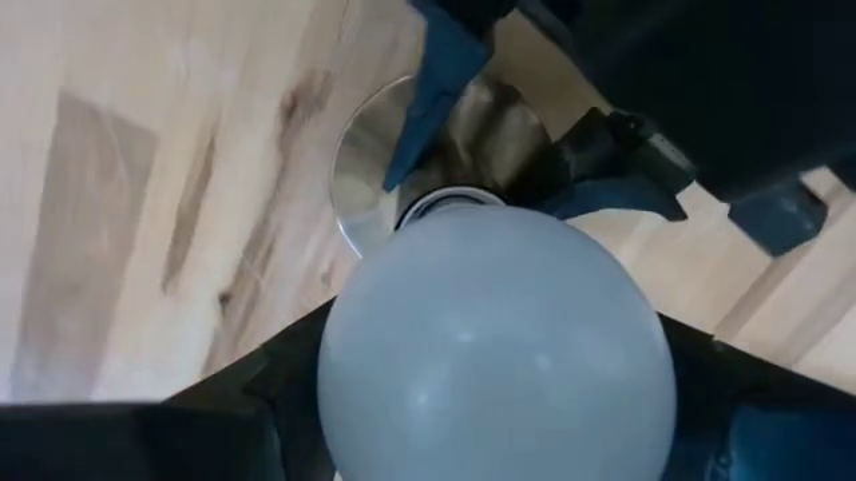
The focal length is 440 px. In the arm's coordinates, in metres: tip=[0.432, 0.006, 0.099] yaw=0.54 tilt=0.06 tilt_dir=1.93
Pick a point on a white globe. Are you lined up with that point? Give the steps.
White globe: at (498, 376)
Spot straight below the gripper: (468, 314)
Gap right in the picture ≈ -0.001 m
Gap up in the picture ≈ 0.014 m (as if seen from straight overhead; perspective puts the point's pixel below the landing spot)
Picture right, in the arm's axes = (cos(yaw), sin(yaw)) = (cos(0.54), sin(0.54)) = (0.858, 0.514)
Picture up, in the arm's axes = (-sin(yaw), cos(yaw)) = (-0.514, 0.858)
Move = gap right × picture right + gap up × picture up = -0.001 × (0.858, 0.514) + 0.014 × (-0.514, 0.858) = (-0.008, 0.011) m
Goal = tip + move = (0.432, 0.006) + (-0.008, 0.011) = (0.424, 0.017) m
Distance to move = √((-0.008)² + 0.011²) = 0.014 m
Lined up (within 0.02 m)? 0.014 < 0.02, so yes
